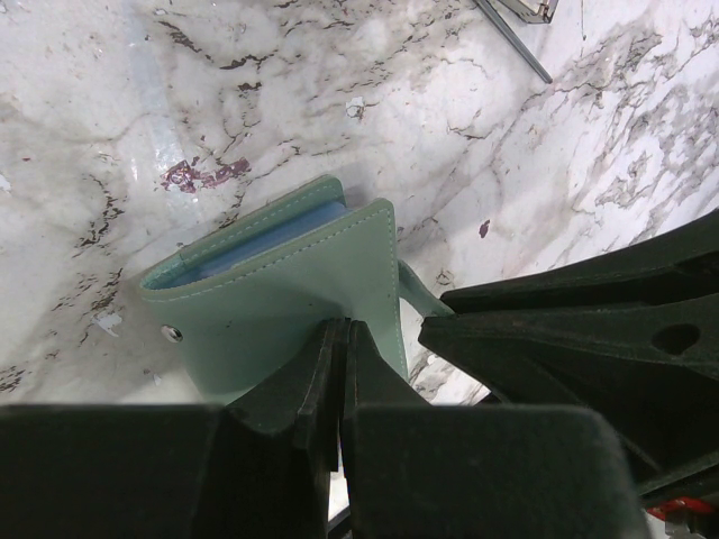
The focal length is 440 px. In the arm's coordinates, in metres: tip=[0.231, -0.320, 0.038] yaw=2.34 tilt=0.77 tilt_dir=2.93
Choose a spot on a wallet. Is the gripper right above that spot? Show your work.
Wallet: at (243, 294)
Going straight down, the gripper lands at: (302, 299)
Offset right in the picture ≈ -0.031 m
Offset up in the picture ≈ 0.023 m
Picture right, in the arm's axes = (cos(yaw), sin(yaw)) = (cos(2.34), sin(2.34)) = (-0.696, 0.718)
Picture up, in the arm's axes = (-sin(yaw), cos(yaw)) = (-0.718, -0.696)
Move = offset right × picture right + offset up × picture up = -0.031 × (-0.696, 0.718) + 0.023 × (-0.718, -0.696) = (0.005, -0.038) m
New position = tip + move = (0.231, -0.320) + (0.005, -0.038) = (0.236, -0.358) m
Distance to move = √(0.005² + (-0.038)²) = 0.038 m
Lined up (within 0.02 m)? 0.038 ≥ 0.02, so no
